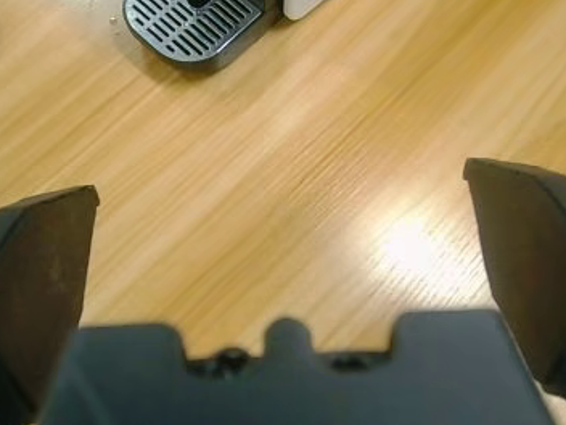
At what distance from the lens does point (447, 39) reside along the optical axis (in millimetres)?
380

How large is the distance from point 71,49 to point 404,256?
287 mm

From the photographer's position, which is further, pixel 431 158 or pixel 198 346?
pixel 431 158

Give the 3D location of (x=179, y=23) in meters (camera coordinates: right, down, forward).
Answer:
(-0.074, -0.134, 0.340)

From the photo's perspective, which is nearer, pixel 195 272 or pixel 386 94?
pixel 195 272

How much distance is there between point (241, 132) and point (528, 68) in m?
0.229

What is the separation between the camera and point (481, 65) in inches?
14.74

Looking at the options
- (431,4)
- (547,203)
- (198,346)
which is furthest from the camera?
(431,4)

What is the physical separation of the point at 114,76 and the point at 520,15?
322mm

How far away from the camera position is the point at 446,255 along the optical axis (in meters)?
0.329

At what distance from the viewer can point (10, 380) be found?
0.268 ft

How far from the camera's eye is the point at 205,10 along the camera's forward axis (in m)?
0.343

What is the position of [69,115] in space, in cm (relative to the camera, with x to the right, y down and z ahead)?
(-15.3, -7.0, 34.3)

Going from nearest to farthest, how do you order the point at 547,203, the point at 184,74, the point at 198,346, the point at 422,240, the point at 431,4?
1. the point at 547,203
2. the point at 198,346
3. the point at 422,240
4. the point at 184,74
5. the point at 431,4

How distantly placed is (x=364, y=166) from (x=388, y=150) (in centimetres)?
2.2

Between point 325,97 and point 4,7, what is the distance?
256 millimetres

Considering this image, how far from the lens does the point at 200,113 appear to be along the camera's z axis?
1.147ft

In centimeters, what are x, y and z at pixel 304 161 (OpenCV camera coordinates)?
(1.6, -3.6, 34.3)

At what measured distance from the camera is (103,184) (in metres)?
0.329

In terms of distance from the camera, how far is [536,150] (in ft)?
1.169

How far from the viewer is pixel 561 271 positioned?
3.33 inches

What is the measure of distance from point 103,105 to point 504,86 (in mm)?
301

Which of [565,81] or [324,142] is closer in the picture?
[324,142]
